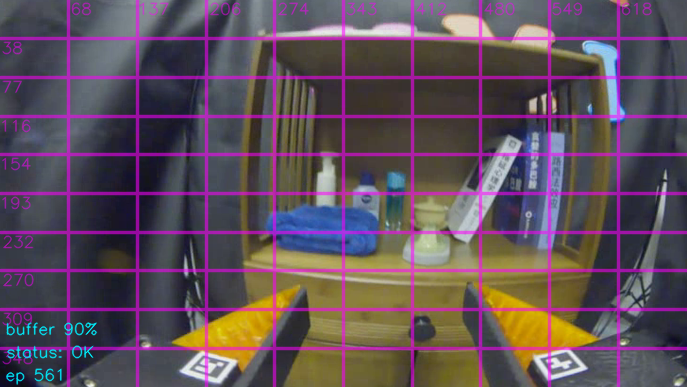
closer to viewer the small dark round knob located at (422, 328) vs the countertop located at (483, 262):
The small dark round knob.
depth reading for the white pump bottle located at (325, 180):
0.694m.
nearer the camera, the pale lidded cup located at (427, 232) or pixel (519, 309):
Pixel (519, 309).
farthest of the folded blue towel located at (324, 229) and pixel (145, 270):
Pixel (145, 270).
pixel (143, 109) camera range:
0.618m.
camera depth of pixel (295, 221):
0.499m.
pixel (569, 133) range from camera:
0.443m.
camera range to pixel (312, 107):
0.725m.
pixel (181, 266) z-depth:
0.795m.
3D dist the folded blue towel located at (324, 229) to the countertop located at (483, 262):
0.263m.
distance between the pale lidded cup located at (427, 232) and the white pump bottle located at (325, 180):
0.297m.
